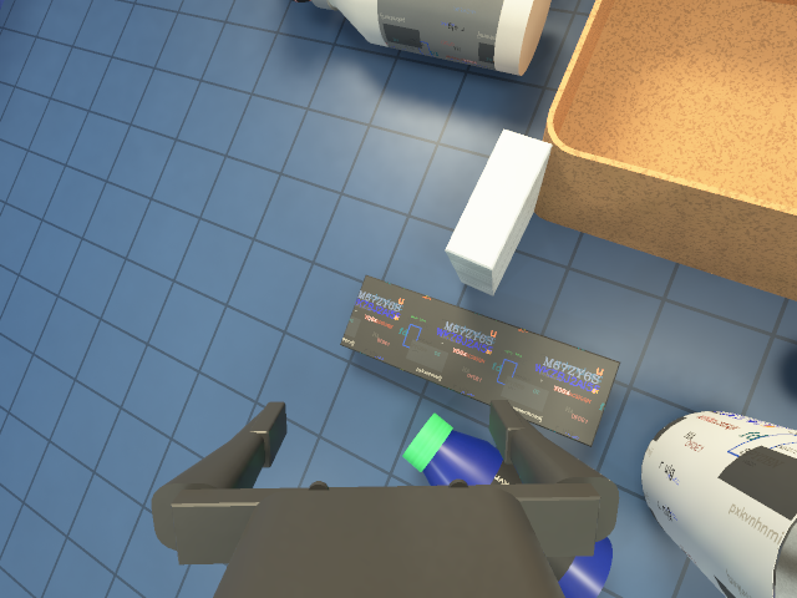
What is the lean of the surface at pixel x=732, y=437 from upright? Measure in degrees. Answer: 0°
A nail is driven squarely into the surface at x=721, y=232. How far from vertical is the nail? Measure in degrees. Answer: 90°
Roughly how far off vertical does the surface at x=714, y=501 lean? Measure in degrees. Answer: 0°
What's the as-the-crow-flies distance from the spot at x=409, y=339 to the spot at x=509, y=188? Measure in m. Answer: 0.11 m
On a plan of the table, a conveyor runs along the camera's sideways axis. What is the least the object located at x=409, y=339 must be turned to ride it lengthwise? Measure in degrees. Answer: 21°
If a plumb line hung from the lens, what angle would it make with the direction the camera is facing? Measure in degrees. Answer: 16°
